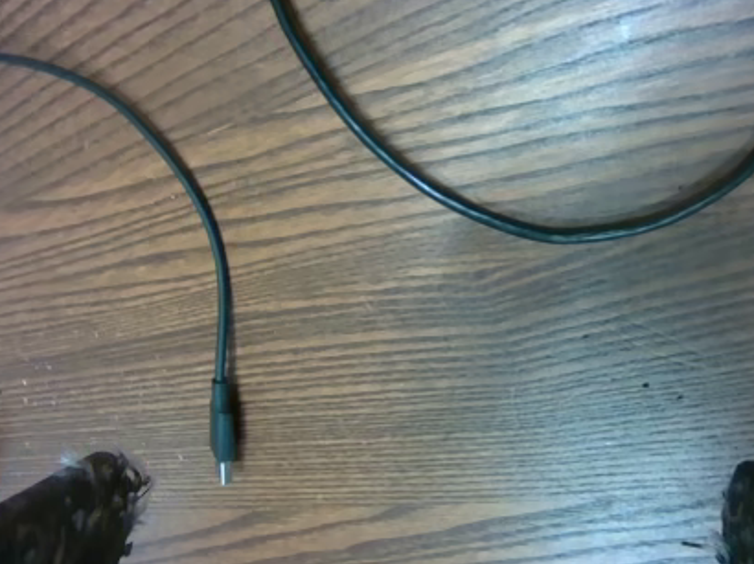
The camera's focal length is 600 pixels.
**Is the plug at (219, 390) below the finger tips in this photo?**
no

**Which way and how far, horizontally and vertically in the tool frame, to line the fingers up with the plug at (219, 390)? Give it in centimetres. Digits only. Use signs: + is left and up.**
(+9.4, -8.0)

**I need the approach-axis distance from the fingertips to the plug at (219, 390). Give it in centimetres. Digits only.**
13.7

